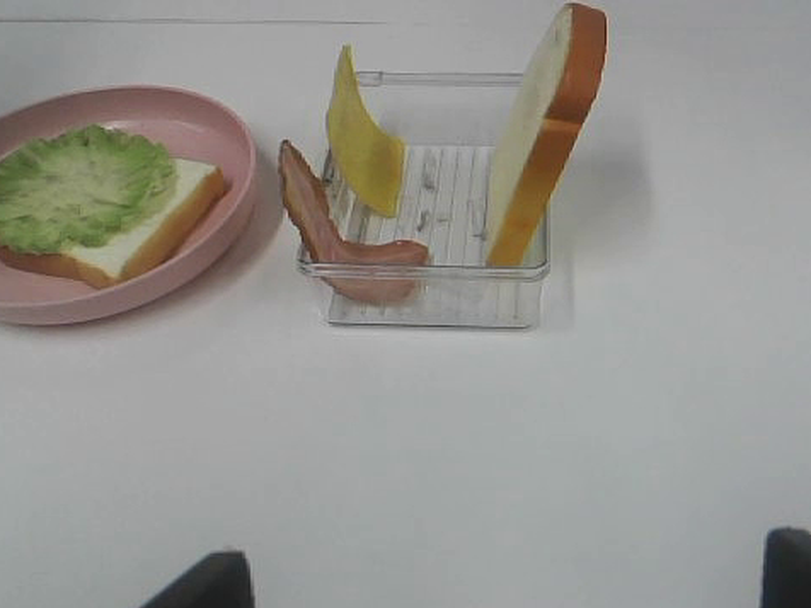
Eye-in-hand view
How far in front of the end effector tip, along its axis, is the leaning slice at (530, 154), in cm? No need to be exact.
Close to 35 centimeters.

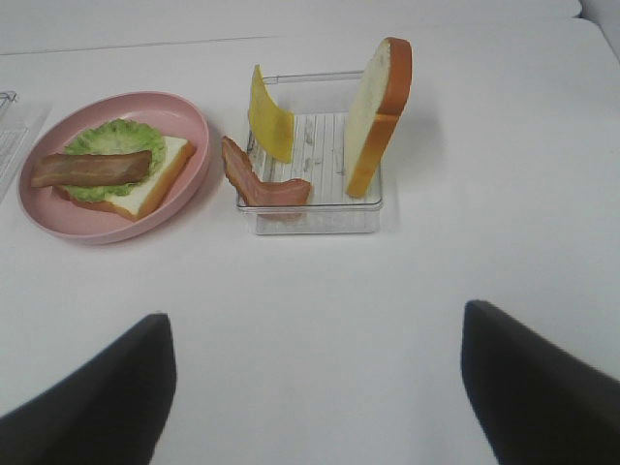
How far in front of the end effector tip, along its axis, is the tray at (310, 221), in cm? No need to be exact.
Close to 31 centimeters.

